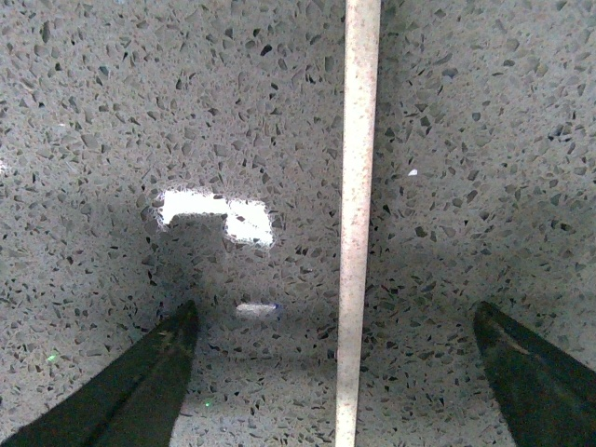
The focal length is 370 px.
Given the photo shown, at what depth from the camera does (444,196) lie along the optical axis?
0.09 m

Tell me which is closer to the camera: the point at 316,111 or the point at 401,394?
the point at 316,111

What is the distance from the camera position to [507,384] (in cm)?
7.8

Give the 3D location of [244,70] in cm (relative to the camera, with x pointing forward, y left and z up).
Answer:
(8.5, 1.2, 3.6)

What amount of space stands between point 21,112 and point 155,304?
0.06 m

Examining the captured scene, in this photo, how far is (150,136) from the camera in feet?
0.29

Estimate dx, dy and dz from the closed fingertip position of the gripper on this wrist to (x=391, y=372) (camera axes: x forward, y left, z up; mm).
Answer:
(5, -19, -19)

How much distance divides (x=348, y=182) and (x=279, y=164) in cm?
1.7

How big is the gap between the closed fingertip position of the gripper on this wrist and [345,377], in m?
0.02

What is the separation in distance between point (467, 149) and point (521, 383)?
0.172ft

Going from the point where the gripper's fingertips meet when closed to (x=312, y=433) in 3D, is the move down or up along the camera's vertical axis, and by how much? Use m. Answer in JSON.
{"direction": "down", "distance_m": 0.040}

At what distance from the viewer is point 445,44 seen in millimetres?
82

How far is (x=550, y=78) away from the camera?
0.08 m

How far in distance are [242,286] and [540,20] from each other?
0.307ft

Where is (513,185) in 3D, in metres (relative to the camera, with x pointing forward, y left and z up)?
(0.090, -0.053, 0.010)

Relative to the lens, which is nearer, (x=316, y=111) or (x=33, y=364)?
(x=316, y=111)

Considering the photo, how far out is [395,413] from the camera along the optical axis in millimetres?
109

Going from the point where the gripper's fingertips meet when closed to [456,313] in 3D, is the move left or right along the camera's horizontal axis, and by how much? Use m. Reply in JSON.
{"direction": "right", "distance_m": 0.034}

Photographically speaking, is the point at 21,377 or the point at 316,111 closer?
the point at 316,111

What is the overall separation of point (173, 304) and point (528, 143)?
0.10 metres

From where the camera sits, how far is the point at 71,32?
8.4cm

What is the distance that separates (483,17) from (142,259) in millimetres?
100

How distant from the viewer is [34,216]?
96 millimetres

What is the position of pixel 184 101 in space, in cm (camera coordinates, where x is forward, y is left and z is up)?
(8.7, 2.7, 3.0)

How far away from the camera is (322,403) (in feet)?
0.36
